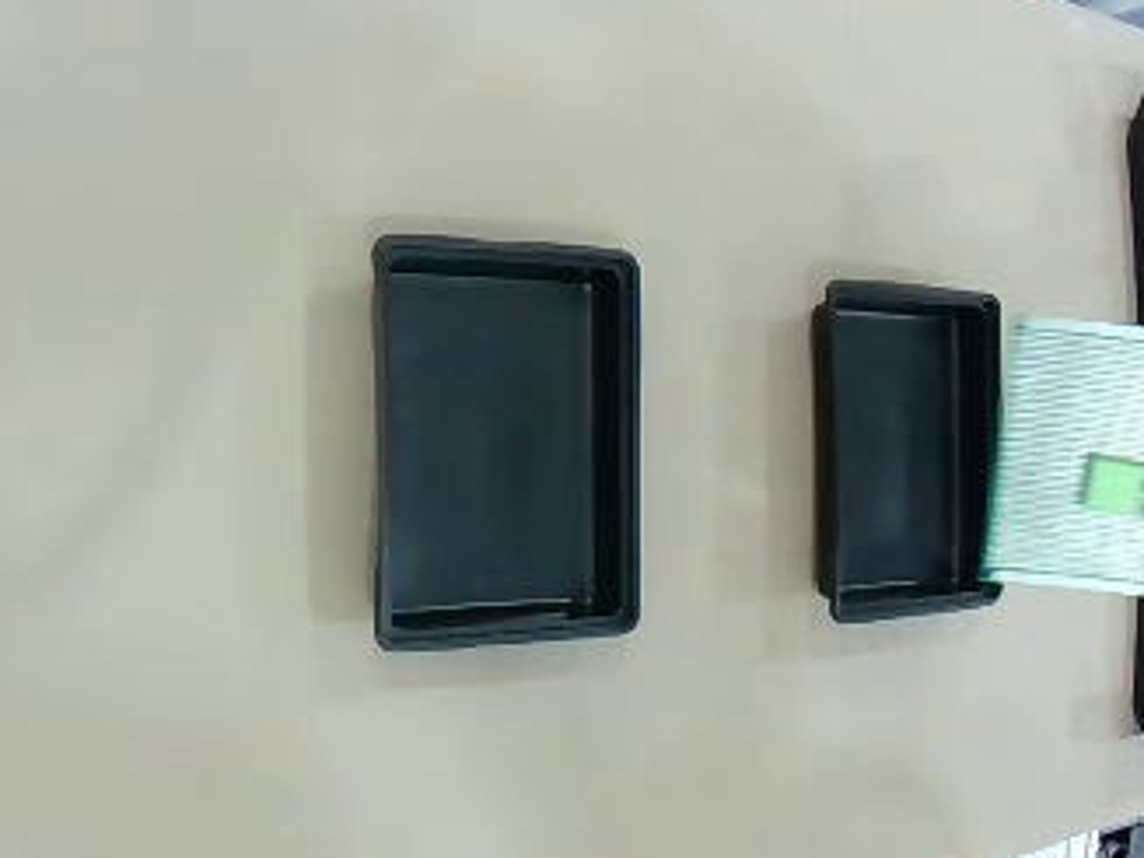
(1) Exceeds 5 cm in width: the black tray at pixel <502, 341>?
Solution: yes
(2) Along whichever side is longest, how long is the black tray at pixel <502, 341>, in cm?
Solution: 19 cm
(3) What's the z-distance of the black tray at pixel <502, 341> from the camera, in cm?
Solution: 61 cm
